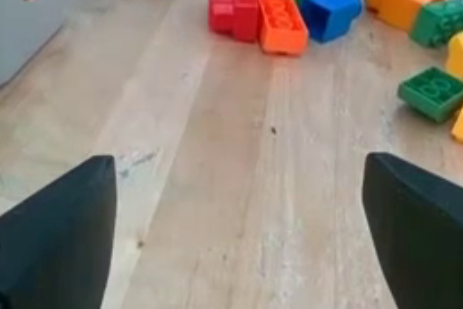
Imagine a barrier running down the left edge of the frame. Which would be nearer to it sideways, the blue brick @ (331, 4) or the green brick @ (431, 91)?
the blue brick
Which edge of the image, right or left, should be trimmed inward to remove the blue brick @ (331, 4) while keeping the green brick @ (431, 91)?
left
